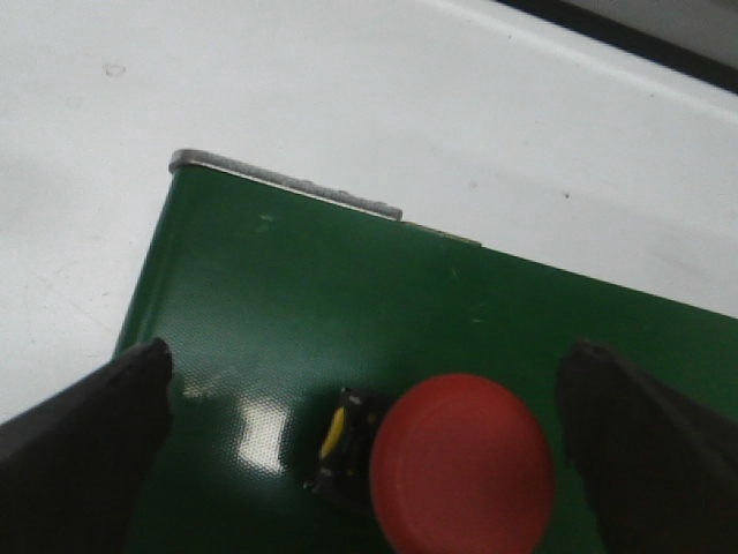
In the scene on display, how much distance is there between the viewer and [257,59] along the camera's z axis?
0.928 ft

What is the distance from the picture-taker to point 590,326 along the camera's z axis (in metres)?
0.210

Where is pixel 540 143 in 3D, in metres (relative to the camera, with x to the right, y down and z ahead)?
(0.094, -0.059, 0.313)

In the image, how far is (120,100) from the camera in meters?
0.259

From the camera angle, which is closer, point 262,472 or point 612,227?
point 262,472

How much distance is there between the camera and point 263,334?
0.593ft

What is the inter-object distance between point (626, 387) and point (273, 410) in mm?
112

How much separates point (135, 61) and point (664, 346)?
0.259 metres

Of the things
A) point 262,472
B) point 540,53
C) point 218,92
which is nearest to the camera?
point 262,472

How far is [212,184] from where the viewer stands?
0.188 meters

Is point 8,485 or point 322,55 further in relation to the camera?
point 322,55

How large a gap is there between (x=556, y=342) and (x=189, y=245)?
0.434 ft

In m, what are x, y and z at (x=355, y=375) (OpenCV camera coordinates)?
(-0.005, 0.041, 0.185)

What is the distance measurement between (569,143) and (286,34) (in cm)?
16.4

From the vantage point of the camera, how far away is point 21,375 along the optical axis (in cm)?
22.1

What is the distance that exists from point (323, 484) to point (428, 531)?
0.059 metres

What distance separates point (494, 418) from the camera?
0.399ft

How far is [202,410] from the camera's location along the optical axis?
17.1 centimetres

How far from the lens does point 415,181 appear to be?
28.7cm

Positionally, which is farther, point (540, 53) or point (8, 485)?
point (540, 53)

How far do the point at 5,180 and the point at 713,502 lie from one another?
264 mm

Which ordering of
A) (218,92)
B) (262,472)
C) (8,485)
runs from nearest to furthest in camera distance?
(8,485) → (262,472) → (218,92)

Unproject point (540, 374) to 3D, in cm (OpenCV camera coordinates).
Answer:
(6.0, 4.3, 20.1)
